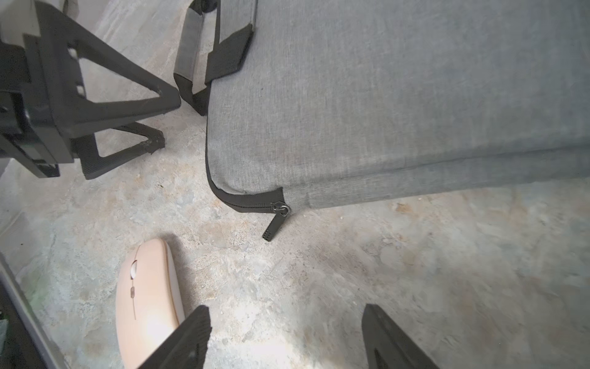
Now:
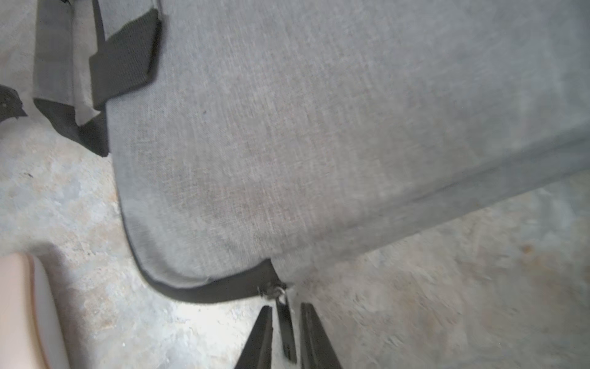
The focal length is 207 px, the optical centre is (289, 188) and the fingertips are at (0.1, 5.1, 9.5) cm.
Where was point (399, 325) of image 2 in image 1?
[455, 327]
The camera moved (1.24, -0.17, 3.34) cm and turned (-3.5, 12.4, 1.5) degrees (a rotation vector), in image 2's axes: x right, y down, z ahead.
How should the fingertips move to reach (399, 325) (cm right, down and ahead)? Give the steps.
Same point in image 1: (455, 327)
Lens distortion: small
Without the rotation = (455, 327) rotated by (3.5, -12.4, -1.5) degrees = (390, 290)
Shift in y = 290 - 325 = -35 px
Pixels from centre = 290 - 188 = 102 px
Depth = (focal length * move down - pixels from centre * move ahead) / shift = (207 * (-0.17) - 102 * 3.34) / (-35) = (-35.19 - 340.68) / (-35) = -375.87 / (-35) = 10.7 cm
Right of the camera ~ 5.7 cm
Down from the camera ~ 6.6 cm
From the fingertips = (right, down, depth) - fingertips = (5.7, 6.6, 10.7) - (0.1, 5.1, 9.5) = (5.6, 1.5, 1.2) cm
Between the fingers? no
